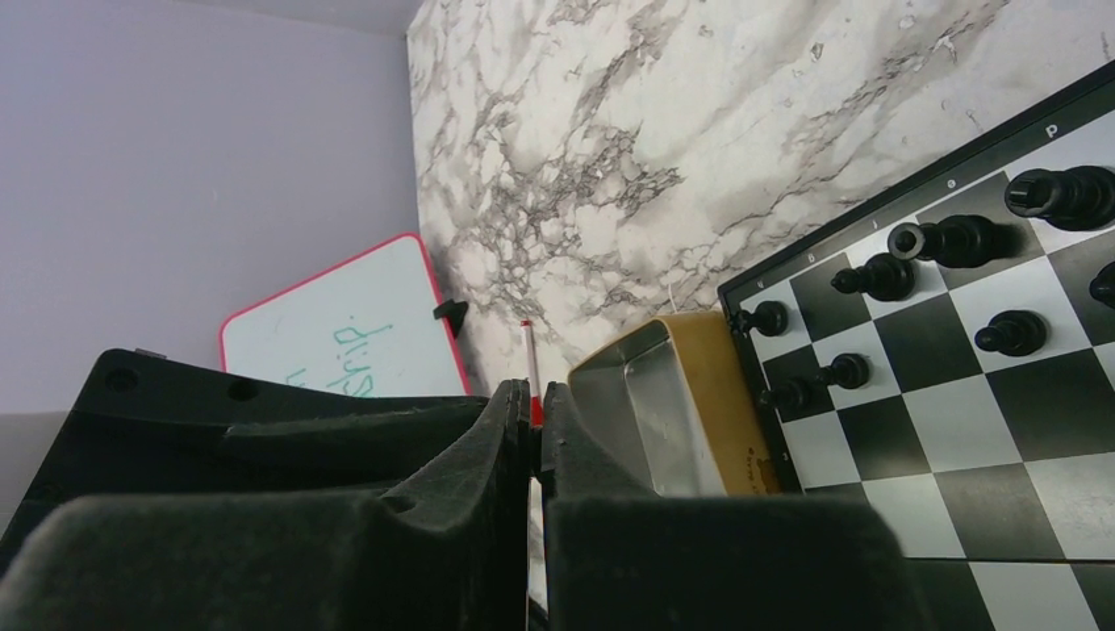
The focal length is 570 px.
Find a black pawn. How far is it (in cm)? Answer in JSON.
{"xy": [1011, 335], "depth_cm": 18.8}
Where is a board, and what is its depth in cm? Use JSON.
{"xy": [965, 441], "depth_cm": 20.8}
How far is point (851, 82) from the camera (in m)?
0.253
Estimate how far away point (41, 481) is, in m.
0.150
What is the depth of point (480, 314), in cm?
64.6
